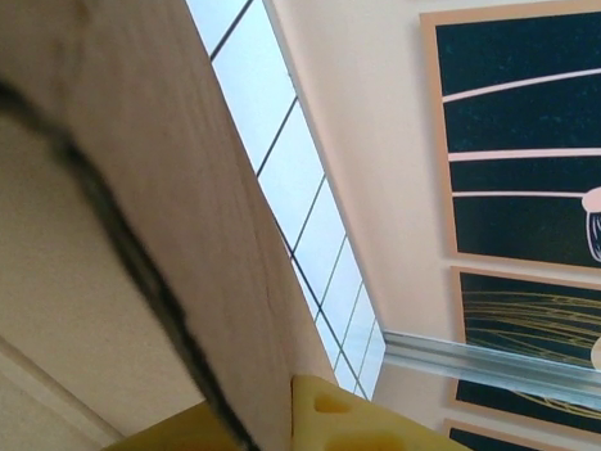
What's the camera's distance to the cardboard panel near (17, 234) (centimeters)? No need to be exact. approximately 18 cm
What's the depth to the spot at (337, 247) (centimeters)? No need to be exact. approximately 57 cm
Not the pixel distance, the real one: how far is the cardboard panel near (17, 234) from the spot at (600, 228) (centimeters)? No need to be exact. approximately 52 cm
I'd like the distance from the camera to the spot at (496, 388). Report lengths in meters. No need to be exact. approximately 0.80 m
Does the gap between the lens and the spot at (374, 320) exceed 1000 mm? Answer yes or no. no
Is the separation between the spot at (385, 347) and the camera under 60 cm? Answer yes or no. no
